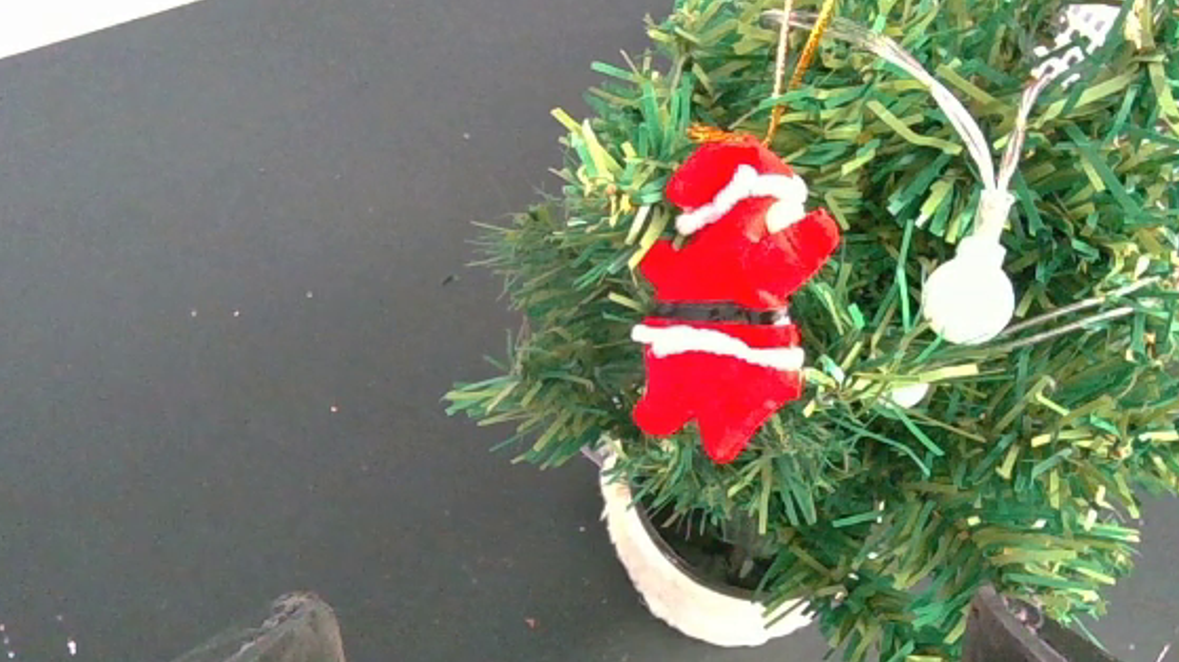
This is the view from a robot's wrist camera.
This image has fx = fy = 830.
(1) Does moving the red Santa a short way to the left in the image take it farther from the white ball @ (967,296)?
Solution: Yes
(2) Which of the red Santa or the white ball would a right-to-left scan of the image pass over second?
Solution: The red Santa
